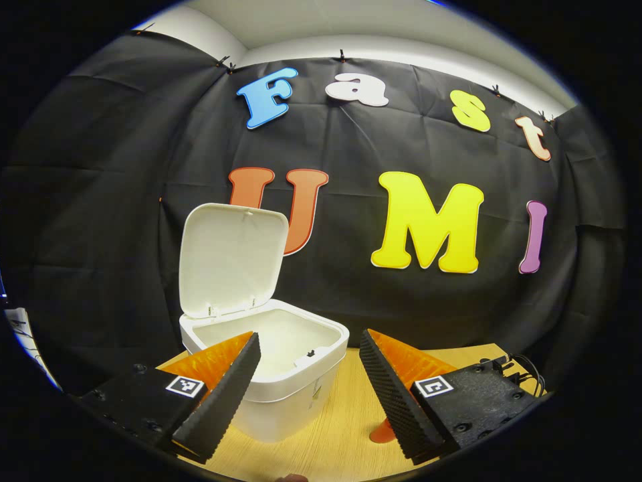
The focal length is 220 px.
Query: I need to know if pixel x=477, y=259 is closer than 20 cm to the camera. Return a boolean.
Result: False
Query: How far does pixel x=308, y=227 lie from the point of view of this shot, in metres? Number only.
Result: 0.604
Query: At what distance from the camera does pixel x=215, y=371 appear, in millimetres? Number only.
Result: 78
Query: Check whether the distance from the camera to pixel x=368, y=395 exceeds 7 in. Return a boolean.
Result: True
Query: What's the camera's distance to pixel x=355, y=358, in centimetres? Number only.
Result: 58.3
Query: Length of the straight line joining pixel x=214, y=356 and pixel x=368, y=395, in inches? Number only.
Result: 20.4
